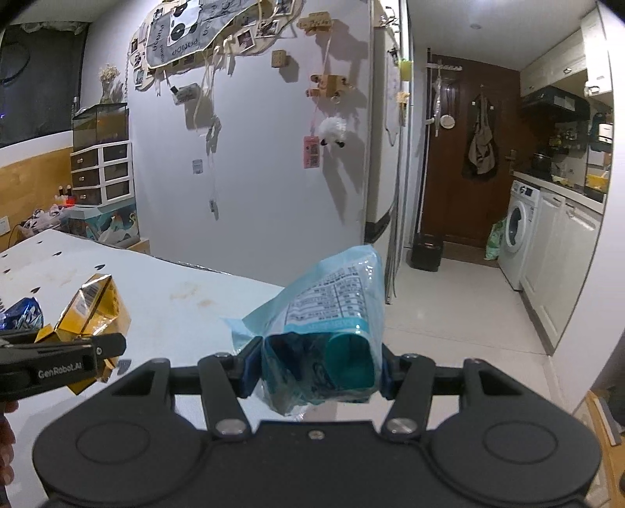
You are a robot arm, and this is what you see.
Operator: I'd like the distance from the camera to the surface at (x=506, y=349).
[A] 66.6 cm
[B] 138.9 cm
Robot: [B]
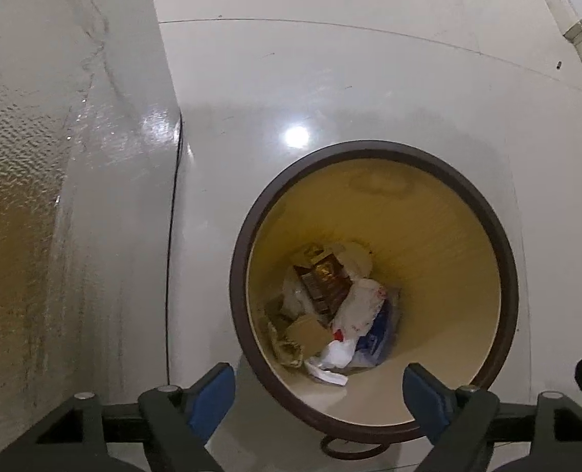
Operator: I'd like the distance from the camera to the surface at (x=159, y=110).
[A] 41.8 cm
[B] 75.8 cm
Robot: [A]
